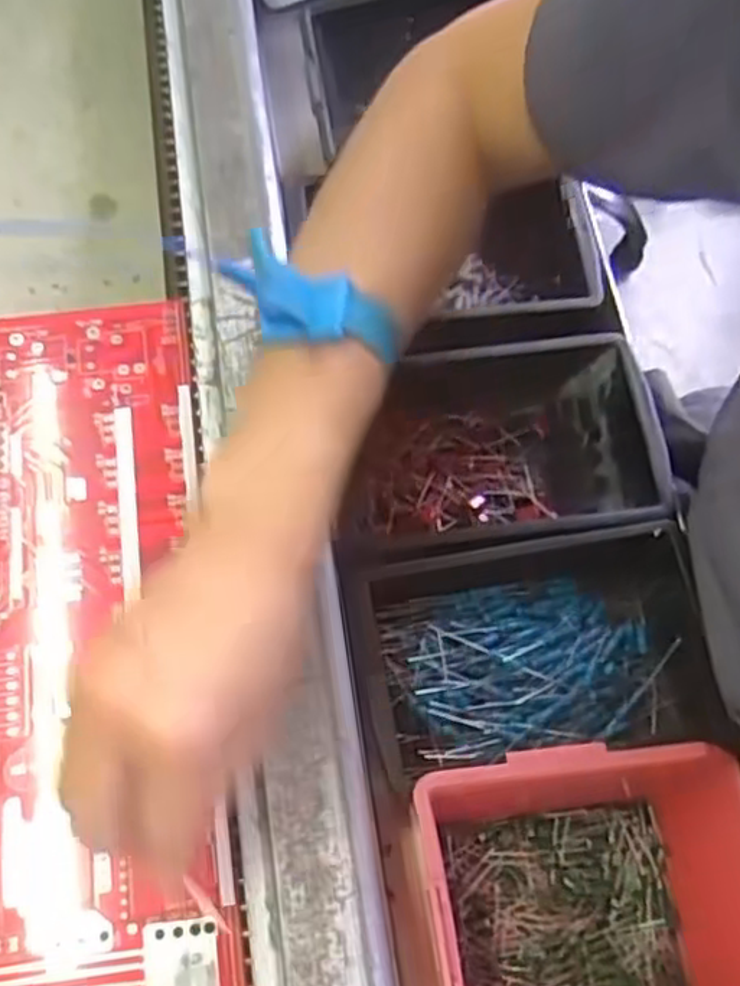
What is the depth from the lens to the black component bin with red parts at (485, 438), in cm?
42.2
